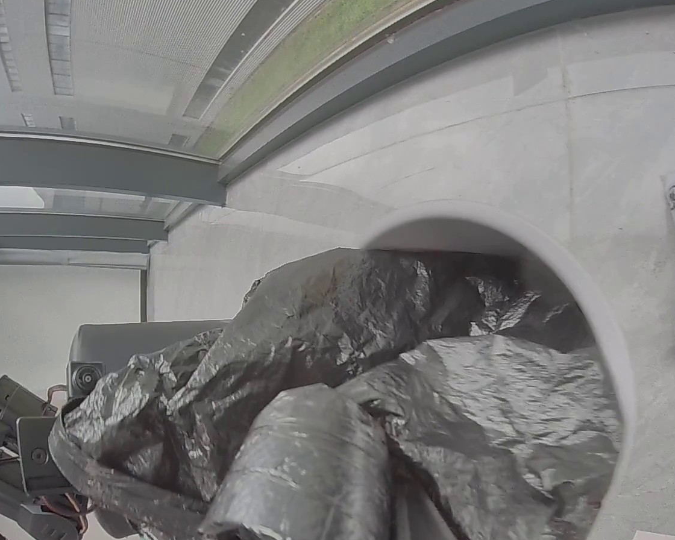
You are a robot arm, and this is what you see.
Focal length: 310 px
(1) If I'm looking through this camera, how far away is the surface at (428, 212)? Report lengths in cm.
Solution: Roughly 17.0 centimetres from the viewpoint.
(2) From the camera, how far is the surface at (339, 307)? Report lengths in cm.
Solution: Depth: 16.3 centimetres.
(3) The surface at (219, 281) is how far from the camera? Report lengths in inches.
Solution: It's about 48.1 inches away.
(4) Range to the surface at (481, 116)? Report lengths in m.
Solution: That's 0.389 metres.
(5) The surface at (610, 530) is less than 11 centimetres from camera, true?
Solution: nope
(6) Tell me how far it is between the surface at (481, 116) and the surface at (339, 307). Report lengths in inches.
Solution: 14.9 inches or so.
